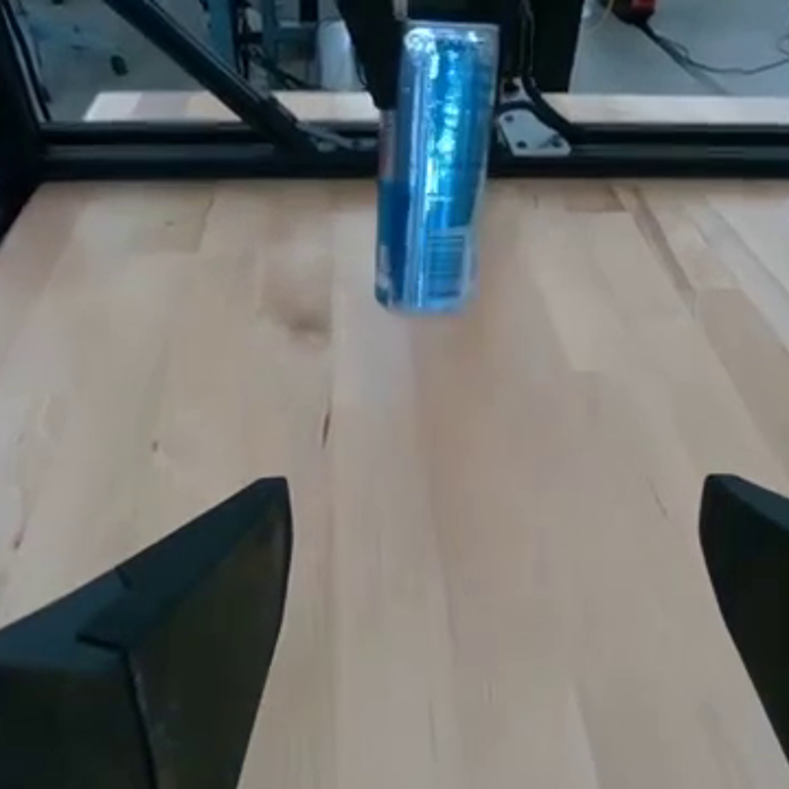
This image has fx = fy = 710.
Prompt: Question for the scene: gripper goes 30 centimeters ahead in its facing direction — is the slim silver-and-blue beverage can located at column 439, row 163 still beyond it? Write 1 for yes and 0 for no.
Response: 0

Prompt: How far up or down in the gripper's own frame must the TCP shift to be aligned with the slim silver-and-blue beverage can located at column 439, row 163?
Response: 3.8 centimeters up

